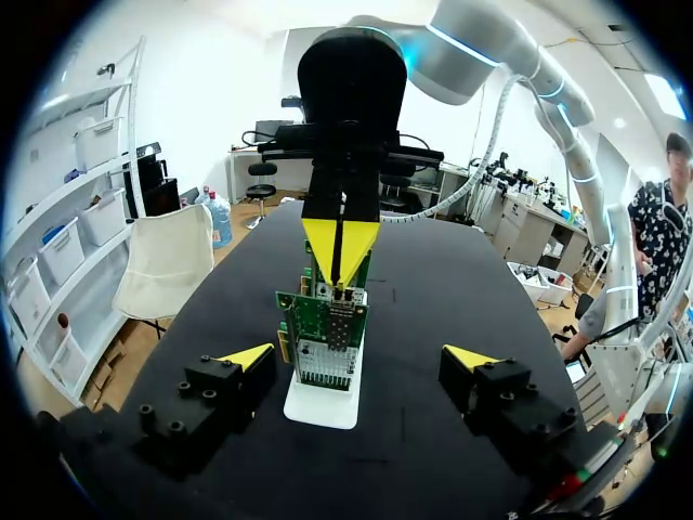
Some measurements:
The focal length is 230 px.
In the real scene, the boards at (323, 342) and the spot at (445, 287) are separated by 33 cm, point to point.
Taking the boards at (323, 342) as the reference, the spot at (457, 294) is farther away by 24 cm.
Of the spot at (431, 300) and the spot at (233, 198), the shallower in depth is the spot at (431, 300).
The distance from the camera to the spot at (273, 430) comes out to 18 cm.
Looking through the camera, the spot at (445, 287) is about 43 cm away.
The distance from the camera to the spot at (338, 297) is 15 cm.
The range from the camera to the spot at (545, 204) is 209 cm.
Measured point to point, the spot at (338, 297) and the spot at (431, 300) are 29 cm apart.
